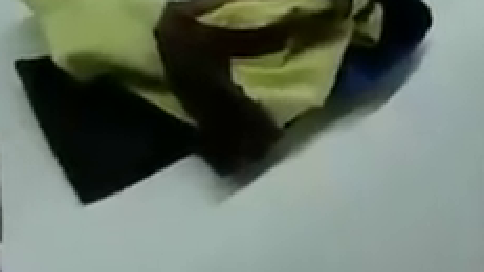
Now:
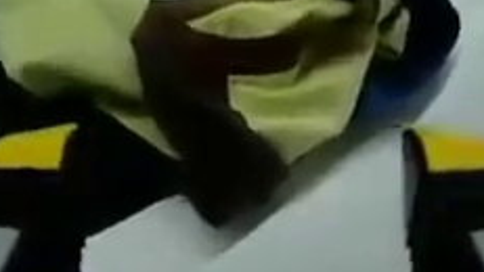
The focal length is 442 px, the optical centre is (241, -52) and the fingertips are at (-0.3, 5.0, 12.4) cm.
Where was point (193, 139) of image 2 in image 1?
[204, 108]
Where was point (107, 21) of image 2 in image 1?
[133, 19]
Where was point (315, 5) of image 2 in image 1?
[299, 2]
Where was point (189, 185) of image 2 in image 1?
[202, 145]
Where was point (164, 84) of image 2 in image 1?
[180, 67]
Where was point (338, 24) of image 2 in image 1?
[318, 17]
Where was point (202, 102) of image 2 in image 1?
[210, 79]
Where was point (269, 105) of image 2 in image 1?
[263, 80]
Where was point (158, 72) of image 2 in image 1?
[175, 57]
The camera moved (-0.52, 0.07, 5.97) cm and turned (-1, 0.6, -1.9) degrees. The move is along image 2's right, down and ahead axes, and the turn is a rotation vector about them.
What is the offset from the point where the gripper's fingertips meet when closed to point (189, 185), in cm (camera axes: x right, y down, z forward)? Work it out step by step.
Match in image 1: (202, 145)
Lens distortion: too large to triangulate
Estimated depth ~ 18.4 cm
Right of the camera ~ -2.4 cm
Down from the camera ~ 11.0 cm
Offset = (right, down, depth) - fingertips = (-2.4, 11.0, 18.4) - (-0.3, 5.0, 12.4) = (-2.1, 6.0, 6.0) cm
If I closed now, would that point be between the fingertips? no
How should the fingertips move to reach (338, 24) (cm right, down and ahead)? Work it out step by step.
Match in image 1: (318, 17)
Lens distortion: small
Corrected for the turn = (318, 17) rotated by (1, -0.6, 1.9) degrees = (311, 11)
Disparity in x = 311 - 338 = -27 px
Pixels from centre = 311 - 241 = 70 px
Depth = (focal length * move right - pixels from centre * move ahead) / disparity = (442 * (-0.52) - 70 * 5.97) / (-27) = (-229.84 - 417.9) / (-27) = -647.74 / (-27) = 24.0 cm
Right of the camera ~ 5.4 cm
Down from the camera ~ 4.2 cm
Offset = (right, down, depth) - fingertips = (5.4, 4.2, 24.0) - (-0.3, 5.0, 12.4) = (5.7, -0.8, 11.6) cm
If I closed now, would that point be between the fingertips? no
